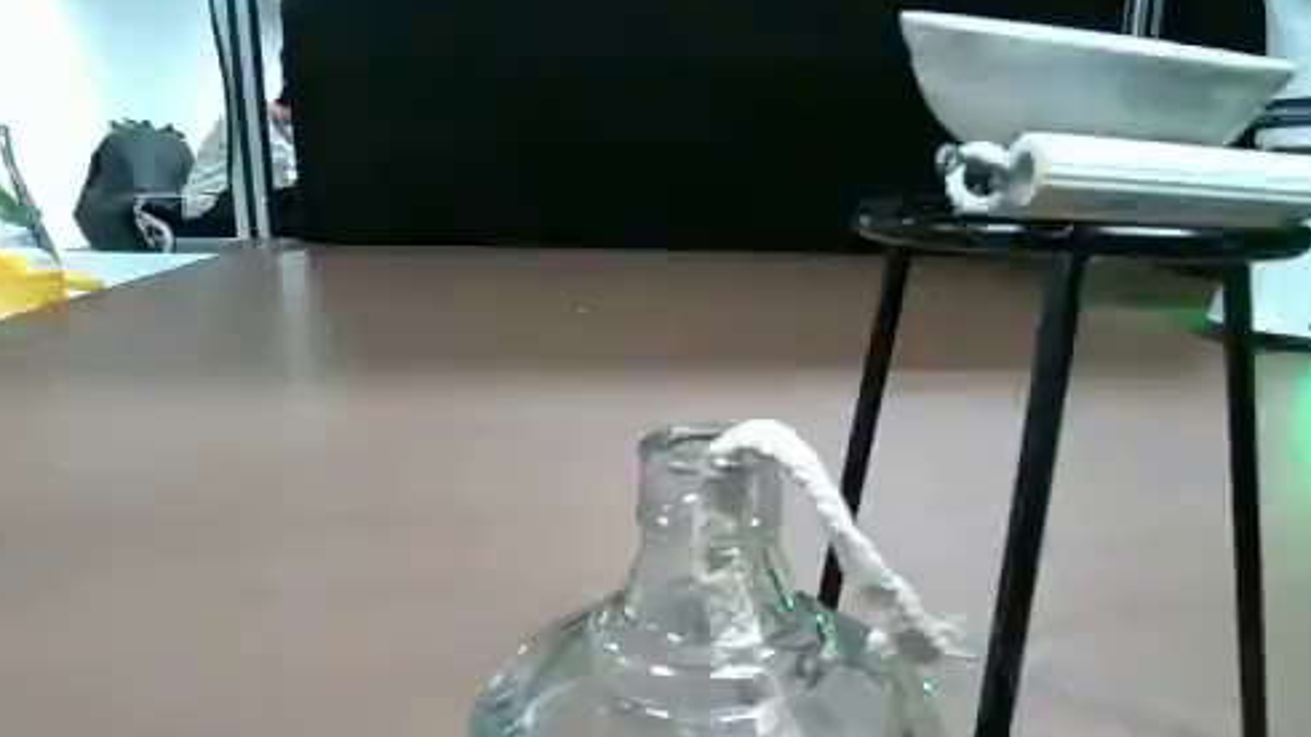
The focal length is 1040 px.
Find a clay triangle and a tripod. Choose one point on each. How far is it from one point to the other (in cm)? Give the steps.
Clay triangle: pixel (1165, 180), depth ≈ 15.1 cm
Tripod: pixel (1037, 498), depth ≈ 17.7 cm
Gap in the image plane ≈ 4.9 cm
Depth gap = 17.7 − 15.1 = 2.6 cm
Straight-line distance = √(gap in the image plane² + depth gap²) = √(4.9² + 2.6²) = 5.5 cm
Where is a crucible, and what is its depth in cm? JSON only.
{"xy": [1090, 78], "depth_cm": 14.7}
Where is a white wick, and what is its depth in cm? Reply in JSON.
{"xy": [839, 522], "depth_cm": 16.5}
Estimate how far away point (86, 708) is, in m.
0.25
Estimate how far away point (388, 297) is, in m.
0.92
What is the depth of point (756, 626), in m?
0.15
